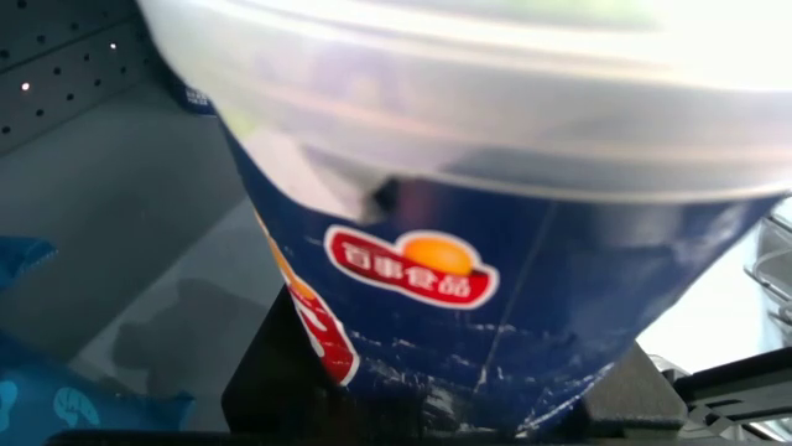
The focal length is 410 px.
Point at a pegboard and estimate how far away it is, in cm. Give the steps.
Location: (53, 86)
Edge pixels: (51, 51), (82, 109)
Size in pixels = sqrt((82 - 51)^2 + (109 - 51)^2) = 66 px
True size ≈ 4.8 cm
Depth = focal length * true size / size in pixels = 410 * 4.8 / 66 = 29.8 cm
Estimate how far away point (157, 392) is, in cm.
24.0
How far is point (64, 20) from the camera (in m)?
0.295
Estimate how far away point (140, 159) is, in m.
0.327
